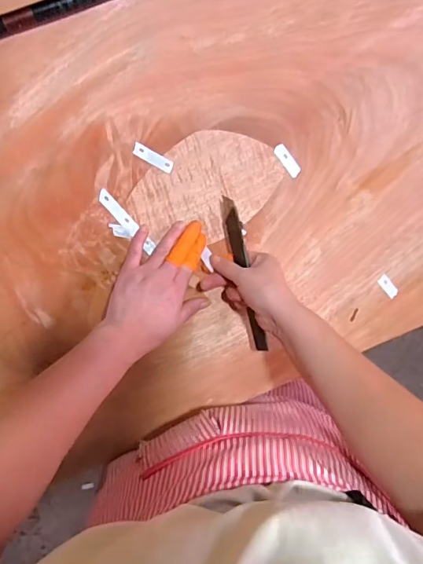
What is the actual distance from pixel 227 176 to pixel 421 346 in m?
1.121

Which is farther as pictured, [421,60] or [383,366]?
[383,366]

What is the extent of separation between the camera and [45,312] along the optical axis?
0.508 meters

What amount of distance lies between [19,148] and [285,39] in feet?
1.054

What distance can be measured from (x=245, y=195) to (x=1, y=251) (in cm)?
28.6

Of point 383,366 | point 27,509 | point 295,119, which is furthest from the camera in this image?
point 383,366

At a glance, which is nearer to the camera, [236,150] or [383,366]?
[236,150]

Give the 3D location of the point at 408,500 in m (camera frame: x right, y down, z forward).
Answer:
(0.151, 0.168, 0.336)

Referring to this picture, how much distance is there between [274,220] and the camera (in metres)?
0.525

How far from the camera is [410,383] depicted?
135.6cm

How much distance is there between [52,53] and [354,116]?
348mm

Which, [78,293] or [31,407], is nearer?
[31,407]

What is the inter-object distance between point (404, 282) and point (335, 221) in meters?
0.126

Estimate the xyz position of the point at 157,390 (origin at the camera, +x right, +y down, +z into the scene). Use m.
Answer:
(-0.065, 0.131, 0.529)

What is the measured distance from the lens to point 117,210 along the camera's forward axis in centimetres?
50.0

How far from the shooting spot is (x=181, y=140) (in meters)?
0.497

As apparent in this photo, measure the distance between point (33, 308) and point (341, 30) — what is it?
18.97 inches

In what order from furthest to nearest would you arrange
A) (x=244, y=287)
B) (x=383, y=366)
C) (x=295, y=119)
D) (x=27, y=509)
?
1. (x=383, y=366)
2. (x=295, y=119)
3. (x=244, y=287)
4. (x=27, y=509)

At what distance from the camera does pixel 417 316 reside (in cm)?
57.9

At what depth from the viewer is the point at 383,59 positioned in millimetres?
523

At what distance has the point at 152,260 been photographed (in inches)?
19.03

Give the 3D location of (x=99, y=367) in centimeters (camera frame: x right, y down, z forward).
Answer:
(-10.4, 7.9, 40.6)

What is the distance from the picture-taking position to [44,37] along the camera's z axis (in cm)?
46.2
